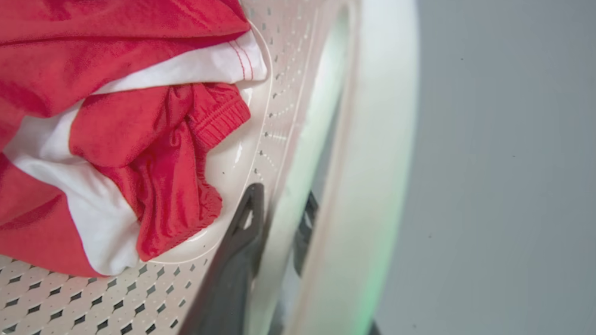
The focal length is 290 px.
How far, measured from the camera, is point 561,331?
1.206 ft

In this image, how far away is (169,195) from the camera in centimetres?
18.1

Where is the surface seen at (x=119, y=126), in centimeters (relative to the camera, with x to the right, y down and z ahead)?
(-10.1, -2.4, 15.6)

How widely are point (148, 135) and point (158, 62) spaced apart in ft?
0.139

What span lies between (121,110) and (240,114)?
71 millimetres

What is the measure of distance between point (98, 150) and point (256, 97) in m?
0.110

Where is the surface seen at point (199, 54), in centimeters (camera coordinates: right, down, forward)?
(-6.1, -7.0, 17.6)

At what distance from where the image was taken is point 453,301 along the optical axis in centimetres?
35.0

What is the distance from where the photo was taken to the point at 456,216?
13.41 inches

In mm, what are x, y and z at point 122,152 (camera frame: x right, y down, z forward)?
(-100, -9, 158)

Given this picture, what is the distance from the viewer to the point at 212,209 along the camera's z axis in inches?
7.58

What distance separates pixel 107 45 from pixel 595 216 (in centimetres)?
51.8

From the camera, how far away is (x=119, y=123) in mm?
156

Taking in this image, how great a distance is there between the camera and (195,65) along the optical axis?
0.176 m

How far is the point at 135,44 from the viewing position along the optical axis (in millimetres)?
157

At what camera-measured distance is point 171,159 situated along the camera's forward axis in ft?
0.595
